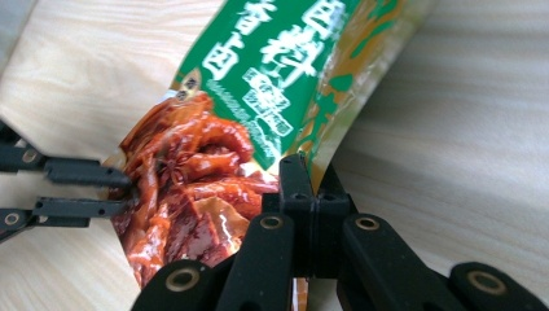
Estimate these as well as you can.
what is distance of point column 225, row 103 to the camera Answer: 13.4 centimeters
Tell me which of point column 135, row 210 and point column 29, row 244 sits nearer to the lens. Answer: Point column 135, row 210
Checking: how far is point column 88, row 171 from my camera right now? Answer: 15.0 centimeters
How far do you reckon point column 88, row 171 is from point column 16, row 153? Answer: 3.5 centimeters
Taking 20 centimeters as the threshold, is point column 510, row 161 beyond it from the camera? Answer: Nope
